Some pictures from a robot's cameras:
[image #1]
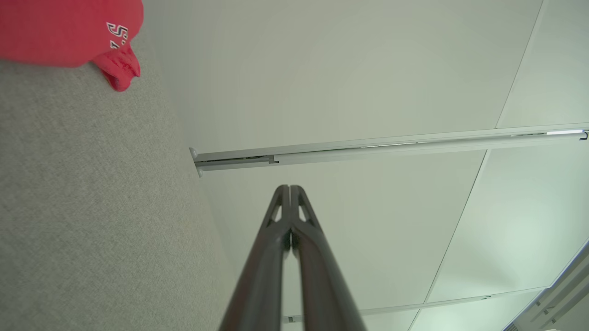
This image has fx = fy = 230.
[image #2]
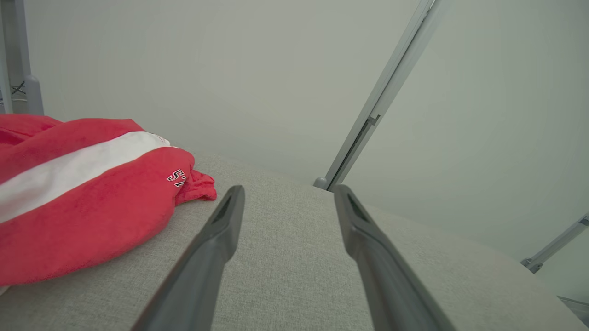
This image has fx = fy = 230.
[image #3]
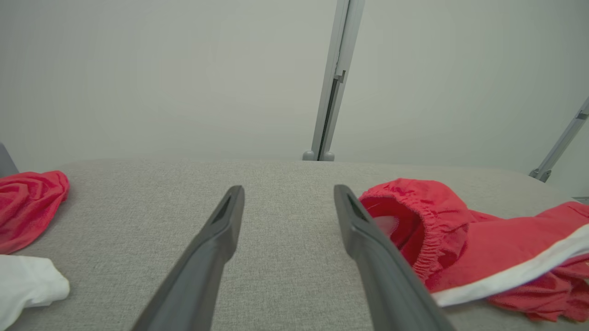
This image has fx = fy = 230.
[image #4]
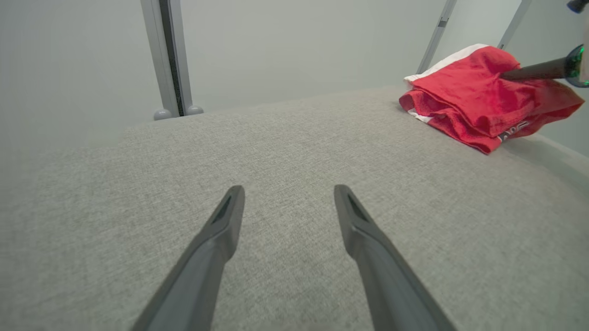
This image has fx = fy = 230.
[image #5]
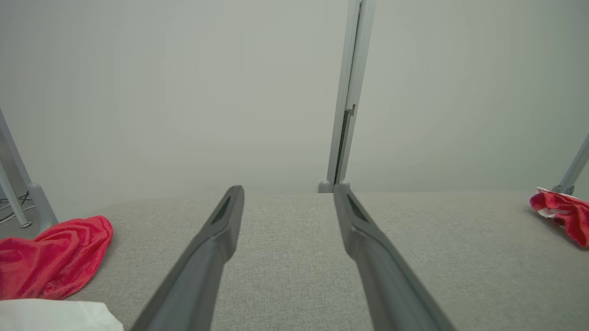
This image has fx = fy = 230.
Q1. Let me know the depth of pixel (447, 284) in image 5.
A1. ~0.261 m

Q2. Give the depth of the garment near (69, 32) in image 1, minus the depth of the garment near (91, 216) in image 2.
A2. -0.056 m

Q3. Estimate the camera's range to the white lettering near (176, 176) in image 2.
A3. ~0.252 m

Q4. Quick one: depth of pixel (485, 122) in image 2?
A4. ~0.688 m

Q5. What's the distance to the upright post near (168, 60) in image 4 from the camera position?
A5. ~0.471 m

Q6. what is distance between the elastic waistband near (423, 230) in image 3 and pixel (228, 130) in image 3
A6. ~0.617 m

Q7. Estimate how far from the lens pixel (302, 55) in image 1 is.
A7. ~0.596 m

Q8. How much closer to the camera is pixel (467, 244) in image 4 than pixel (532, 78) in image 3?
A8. 0.597 m

